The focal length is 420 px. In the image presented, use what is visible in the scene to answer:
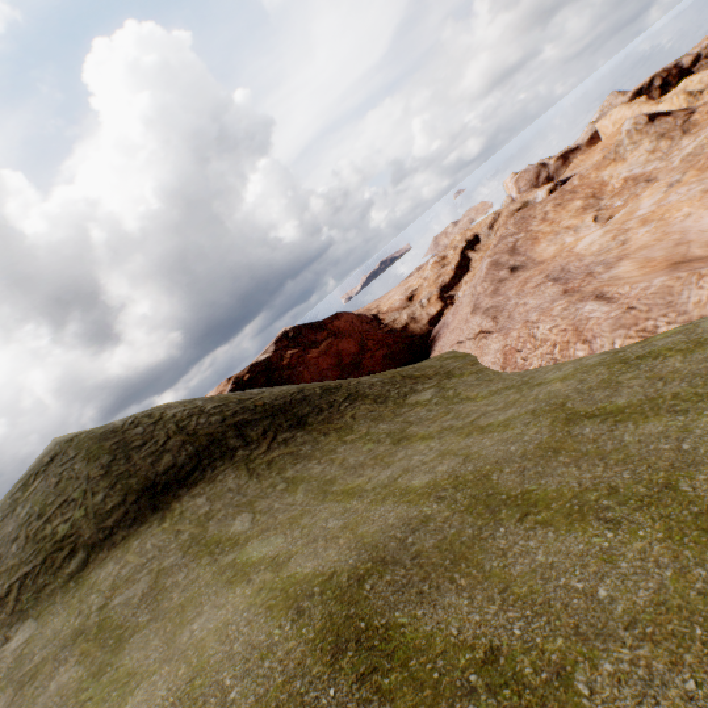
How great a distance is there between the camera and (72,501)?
54.2ft

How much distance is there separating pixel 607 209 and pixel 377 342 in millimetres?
19990

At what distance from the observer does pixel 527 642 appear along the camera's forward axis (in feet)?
14.4

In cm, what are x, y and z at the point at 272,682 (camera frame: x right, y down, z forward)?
(-96, 387, 504)

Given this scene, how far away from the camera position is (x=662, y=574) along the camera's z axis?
446cm

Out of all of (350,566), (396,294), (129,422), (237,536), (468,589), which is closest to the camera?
(468,589)

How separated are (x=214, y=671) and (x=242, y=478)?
9768 mm

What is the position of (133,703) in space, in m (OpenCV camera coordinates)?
(-3.33, 5.27, 6.43)

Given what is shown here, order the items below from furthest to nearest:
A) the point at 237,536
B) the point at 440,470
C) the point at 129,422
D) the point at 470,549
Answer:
1. the point at 129,422
2. the point at 237,536
3. the point at 440,470
4. the point at 470,549

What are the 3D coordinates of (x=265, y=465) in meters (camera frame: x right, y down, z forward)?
(-3.30, 4.17, 15.77)

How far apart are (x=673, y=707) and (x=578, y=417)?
20.4 feet

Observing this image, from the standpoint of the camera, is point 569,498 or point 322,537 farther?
point 322,537

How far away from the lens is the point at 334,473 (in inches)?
529

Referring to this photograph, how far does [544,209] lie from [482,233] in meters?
19.4

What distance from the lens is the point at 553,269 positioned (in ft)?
72.3

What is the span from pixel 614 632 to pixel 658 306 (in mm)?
11104

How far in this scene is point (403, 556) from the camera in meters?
6.62

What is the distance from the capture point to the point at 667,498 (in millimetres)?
5510

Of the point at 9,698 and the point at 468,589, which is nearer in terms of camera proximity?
the point at 468,589

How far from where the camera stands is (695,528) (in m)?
4.84

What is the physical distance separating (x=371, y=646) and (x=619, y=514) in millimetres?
3618

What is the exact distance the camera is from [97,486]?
16749 mm
